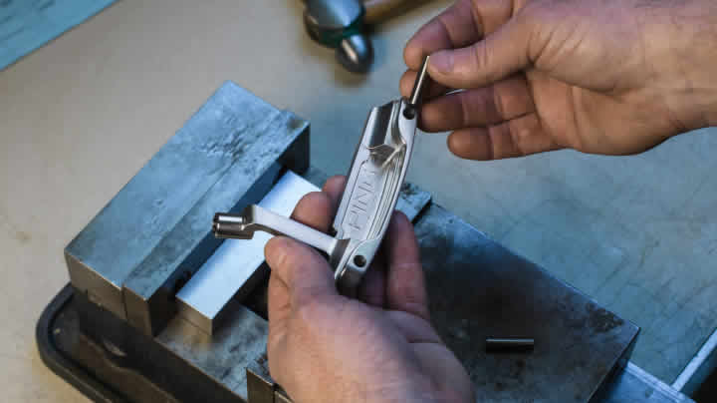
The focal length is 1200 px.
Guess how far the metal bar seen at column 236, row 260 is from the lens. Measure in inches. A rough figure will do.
26 in
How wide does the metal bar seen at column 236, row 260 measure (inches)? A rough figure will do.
1 in
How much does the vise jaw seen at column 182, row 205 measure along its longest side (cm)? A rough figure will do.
15 cm
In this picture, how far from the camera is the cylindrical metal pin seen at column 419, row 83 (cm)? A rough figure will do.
67 cm
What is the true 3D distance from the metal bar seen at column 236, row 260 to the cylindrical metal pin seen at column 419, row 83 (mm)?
142 mm
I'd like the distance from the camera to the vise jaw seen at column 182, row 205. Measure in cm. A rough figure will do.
68 cm
